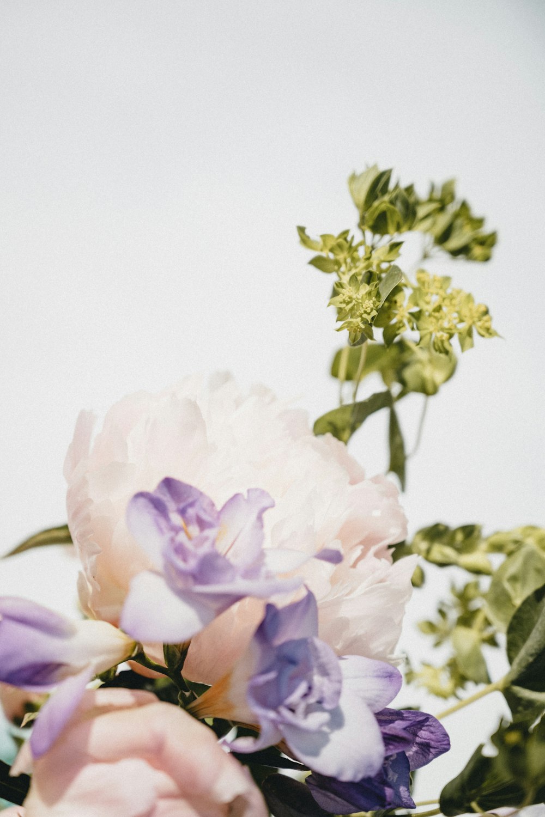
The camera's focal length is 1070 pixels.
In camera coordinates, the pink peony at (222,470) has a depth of 367 mm.
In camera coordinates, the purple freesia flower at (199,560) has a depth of 305 mm.
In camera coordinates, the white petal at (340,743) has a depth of 312 mm.
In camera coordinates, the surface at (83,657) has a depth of 320 mm.
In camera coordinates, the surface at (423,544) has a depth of 534 mm.
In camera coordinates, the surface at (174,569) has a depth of 310 mm.
